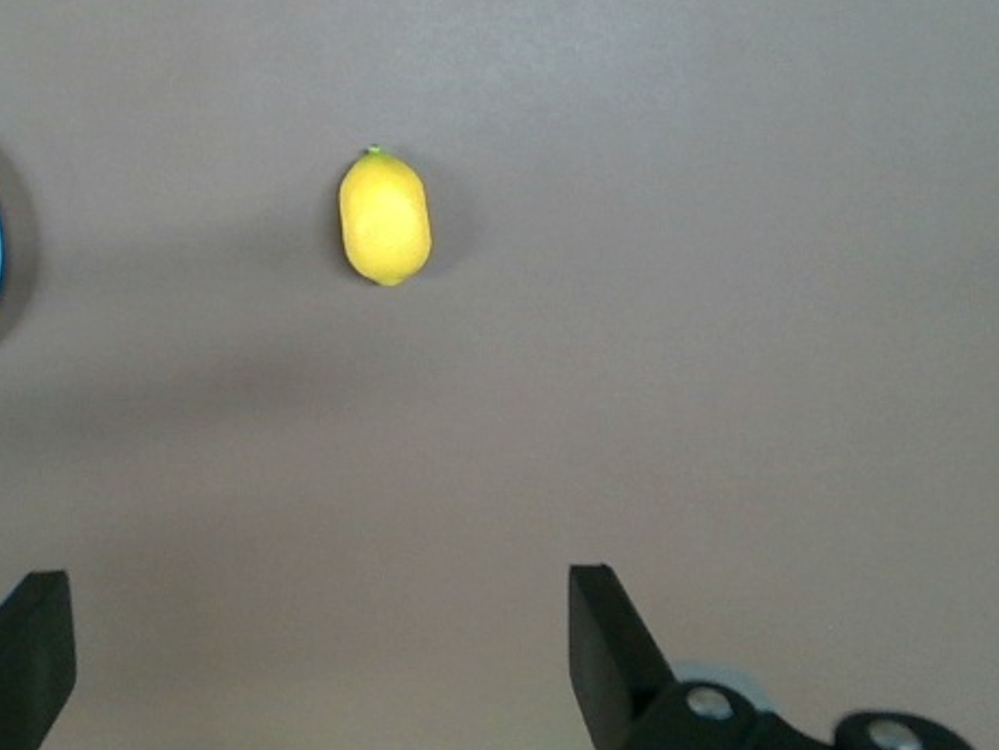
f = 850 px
1. Work out how far left or right the lemon is from the claw. (Unit: inches) Return JSON. Count left as positive.
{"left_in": -0.7}
2. With 10 inches more along my pointing direction, would I still be short of the lemon? Return JSON.
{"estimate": true}
